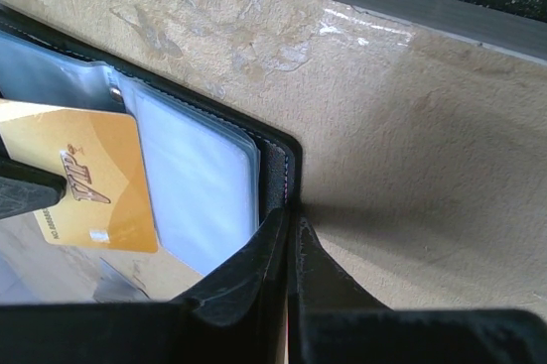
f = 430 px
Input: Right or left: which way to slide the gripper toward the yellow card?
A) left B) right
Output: A
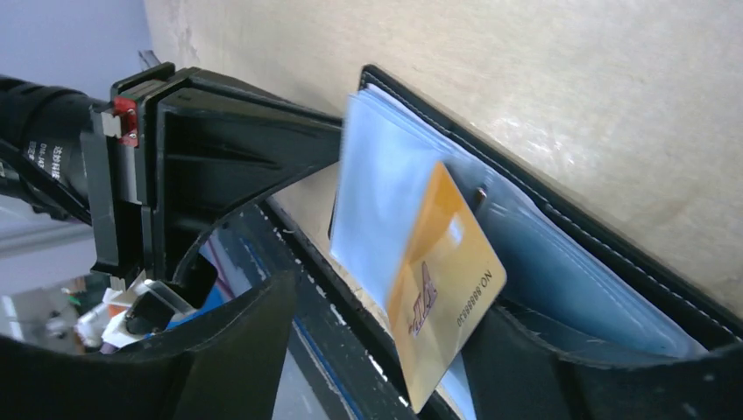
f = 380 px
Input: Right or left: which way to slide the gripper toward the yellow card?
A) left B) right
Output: B
